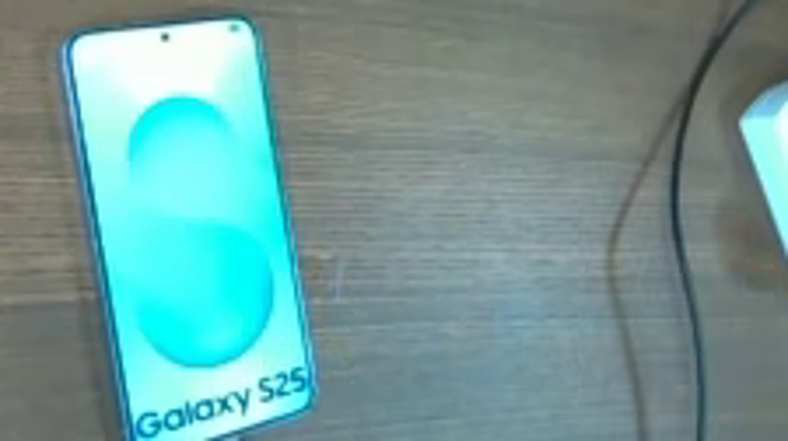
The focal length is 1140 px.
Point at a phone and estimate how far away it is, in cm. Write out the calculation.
Location: (166, 82)
Edges: (156, 25), (226, 435)
Size in pixels = sqrt((226 - 156)^2 + (435 - 25)^2) = 416 px
Real size: about 14.2 cm
Depth = focal length * real size / size in pixels = 1140 * 14.2 / 416 = 38.9 cm
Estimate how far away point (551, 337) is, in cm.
48.6
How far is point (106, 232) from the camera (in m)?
0.370
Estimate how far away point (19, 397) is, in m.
0.356
